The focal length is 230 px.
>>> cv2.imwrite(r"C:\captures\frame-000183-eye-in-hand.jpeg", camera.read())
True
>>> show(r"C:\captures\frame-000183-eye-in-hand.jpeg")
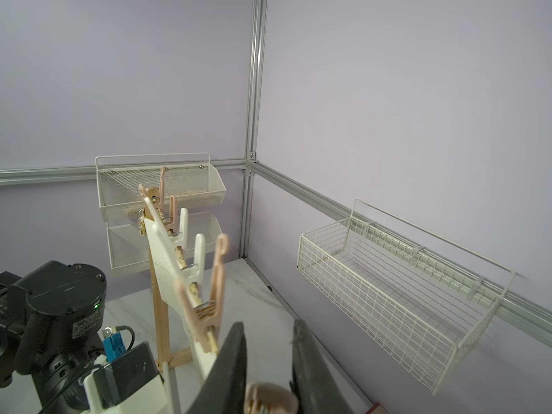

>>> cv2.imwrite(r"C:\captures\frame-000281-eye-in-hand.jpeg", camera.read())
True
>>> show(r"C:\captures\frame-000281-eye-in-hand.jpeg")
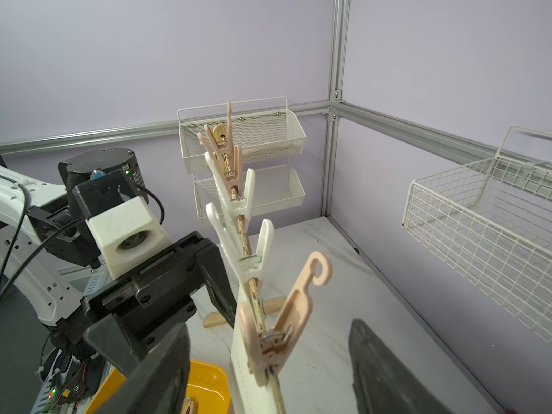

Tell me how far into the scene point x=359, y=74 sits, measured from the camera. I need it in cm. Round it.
About 64 centimeters from the camera.
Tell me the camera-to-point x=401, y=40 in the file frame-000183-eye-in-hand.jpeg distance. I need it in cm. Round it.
Roughly 42 centimeters.
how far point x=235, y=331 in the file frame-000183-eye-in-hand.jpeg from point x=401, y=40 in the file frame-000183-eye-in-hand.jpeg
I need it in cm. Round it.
Straight line: 52 centimeters.
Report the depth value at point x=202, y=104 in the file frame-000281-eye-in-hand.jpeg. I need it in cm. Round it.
Point x=202, y=104 in the file frame-000281-eye-in-hand.jpeg sits about 65 centimeters away.
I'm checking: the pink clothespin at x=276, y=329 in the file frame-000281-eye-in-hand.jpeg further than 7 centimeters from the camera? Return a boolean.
True
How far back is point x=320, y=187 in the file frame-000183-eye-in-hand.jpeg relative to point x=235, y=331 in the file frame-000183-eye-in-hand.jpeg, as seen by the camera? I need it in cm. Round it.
Depth difference is 55 centimeters.
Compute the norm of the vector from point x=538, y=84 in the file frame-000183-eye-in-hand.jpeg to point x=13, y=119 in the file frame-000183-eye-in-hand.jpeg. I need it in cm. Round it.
Roughly 96 centimeters in a straight line.
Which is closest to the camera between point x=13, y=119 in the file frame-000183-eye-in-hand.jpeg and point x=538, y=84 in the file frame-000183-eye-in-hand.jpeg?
Point x=538, y=84 in the file frame-000183-eye-in-hand.jpeg, I think.
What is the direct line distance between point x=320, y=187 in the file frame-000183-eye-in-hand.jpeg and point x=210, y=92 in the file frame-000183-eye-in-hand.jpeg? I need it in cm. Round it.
Estimated: 45 centimeters.
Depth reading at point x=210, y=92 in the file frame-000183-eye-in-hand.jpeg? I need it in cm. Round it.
Looks like 73 centimeters.
